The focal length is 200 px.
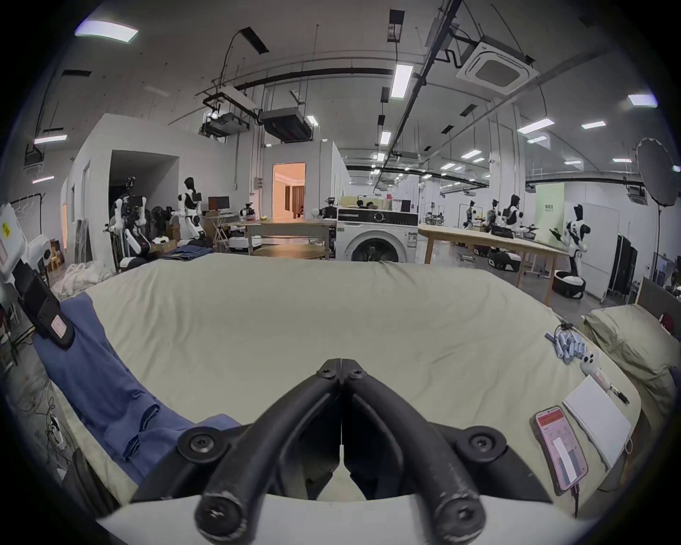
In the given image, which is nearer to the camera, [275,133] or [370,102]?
[275,133]

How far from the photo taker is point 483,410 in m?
0.206

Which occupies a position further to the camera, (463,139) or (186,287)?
(463,139)

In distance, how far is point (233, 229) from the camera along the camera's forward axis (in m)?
3.581

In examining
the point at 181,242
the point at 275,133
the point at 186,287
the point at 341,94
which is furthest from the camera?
the point at 341,94

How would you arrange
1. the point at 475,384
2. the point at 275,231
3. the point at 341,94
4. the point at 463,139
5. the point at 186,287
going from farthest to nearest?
the point at 463,139 → the point at 341,94 → the point at 275,231 → the point at 186,287 → the point at 475,384

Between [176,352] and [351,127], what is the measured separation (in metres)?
9.653

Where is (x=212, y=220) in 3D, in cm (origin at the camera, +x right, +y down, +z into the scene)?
(-314.2, -129.0, 422.2)

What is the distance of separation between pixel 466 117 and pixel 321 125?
6.242 m

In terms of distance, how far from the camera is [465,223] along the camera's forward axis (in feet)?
18.456

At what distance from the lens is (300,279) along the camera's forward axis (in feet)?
2.406

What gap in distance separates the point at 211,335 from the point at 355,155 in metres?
9.108

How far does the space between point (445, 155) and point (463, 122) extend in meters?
1.925

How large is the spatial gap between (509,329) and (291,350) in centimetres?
55.2

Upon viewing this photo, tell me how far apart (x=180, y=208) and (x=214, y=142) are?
309.2cm

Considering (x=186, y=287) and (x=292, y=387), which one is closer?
(x=292, y=387)

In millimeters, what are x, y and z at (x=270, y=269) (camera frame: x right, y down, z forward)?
(-304, -14, 844)

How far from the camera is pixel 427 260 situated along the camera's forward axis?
4.742ft

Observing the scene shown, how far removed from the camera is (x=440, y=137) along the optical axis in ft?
23.474

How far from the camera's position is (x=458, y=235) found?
1.280m

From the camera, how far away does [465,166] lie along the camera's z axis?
654.9 centimetres

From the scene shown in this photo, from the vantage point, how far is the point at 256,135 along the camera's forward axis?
5.063 meters

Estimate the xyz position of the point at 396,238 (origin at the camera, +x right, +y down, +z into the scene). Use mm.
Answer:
(392, -242, 1375)
